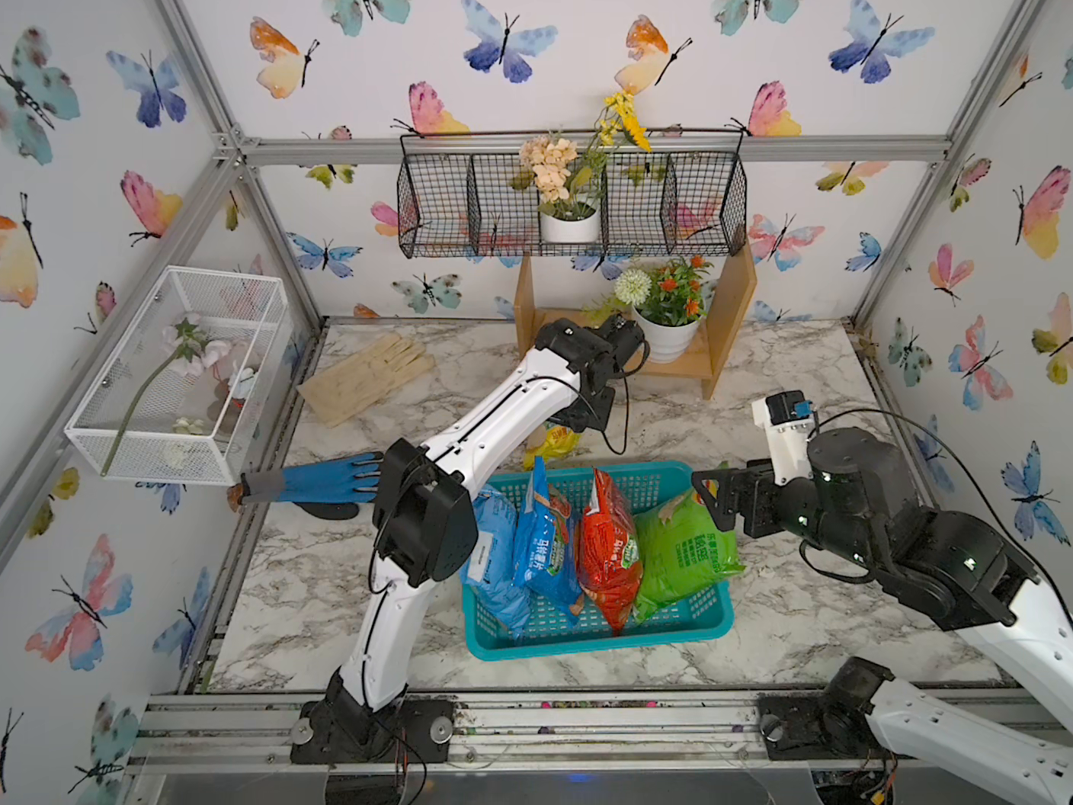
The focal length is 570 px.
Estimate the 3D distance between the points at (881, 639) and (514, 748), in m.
0.54
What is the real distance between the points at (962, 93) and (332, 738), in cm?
131.2
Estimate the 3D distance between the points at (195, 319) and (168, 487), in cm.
26.2
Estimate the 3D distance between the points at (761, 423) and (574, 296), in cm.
62.3
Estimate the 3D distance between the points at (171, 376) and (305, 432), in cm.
32.6
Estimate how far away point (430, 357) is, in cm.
116.6
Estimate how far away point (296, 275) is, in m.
1.15
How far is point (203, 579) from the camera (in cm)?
90.3
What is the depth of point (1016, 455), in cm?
83.5
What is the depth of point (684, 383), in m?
1.12
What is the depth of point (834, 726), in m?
0.66
